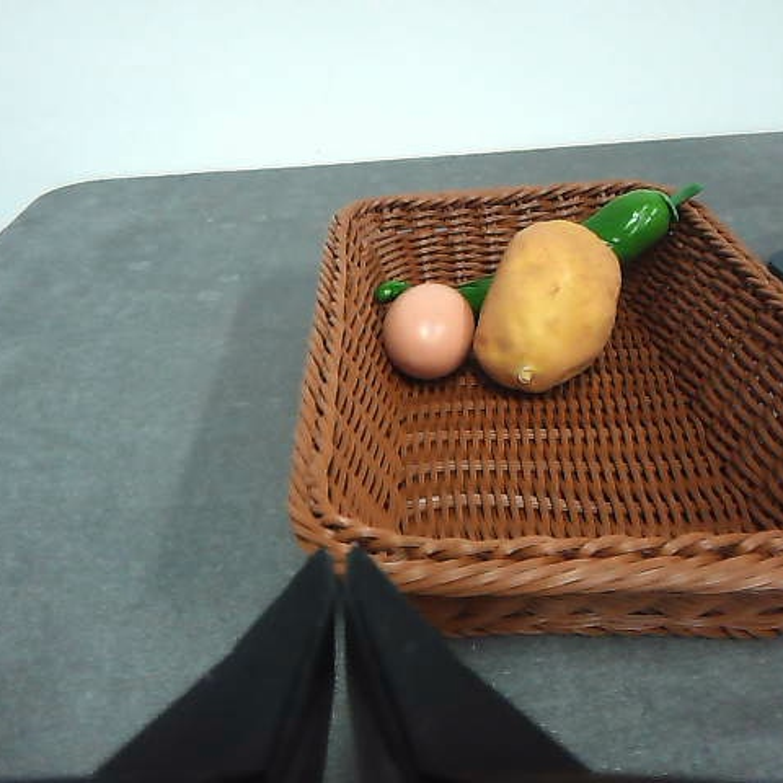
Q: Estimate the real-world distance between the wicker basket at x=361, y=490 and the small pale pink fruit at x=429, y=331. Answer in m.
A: 0.102
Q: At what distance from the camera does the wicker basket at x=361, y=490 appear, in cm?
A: 26.2
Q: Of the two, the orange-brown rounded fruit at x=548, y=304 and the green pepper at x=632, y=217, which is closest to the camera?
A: orange-brown rounded fruit
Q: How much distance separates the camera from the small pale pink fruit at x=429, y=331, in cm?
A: 33.5
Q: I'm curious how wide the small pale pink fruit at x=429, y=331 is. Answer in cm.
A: 4.1
